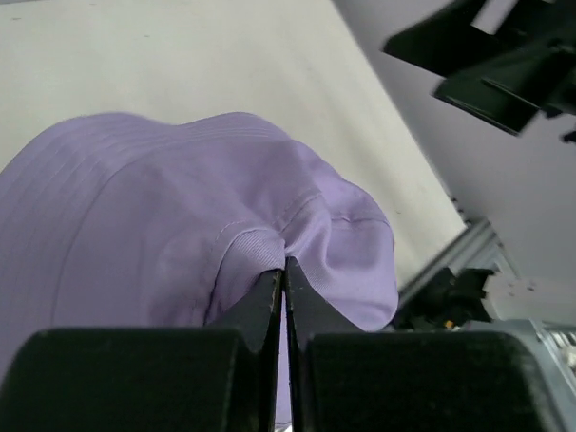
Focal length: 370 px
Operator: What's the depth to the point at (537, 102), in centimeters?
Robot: It's about 28.3 centimeters away.
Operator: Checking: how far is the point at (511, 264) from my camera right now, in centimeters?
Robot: Looks like 90.2 centimeters.
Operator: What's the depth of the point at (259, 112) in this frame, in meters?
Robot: Close to 0.686 meters.
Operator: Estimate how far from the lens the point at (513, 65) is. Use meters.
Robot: 0.274 meters or so.
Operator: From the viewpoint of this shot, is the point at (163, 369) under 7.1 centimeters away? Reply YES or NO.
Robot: YES.
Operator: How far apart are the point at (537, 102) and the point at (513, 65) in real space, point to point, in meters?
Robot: Around 0.035 meters.
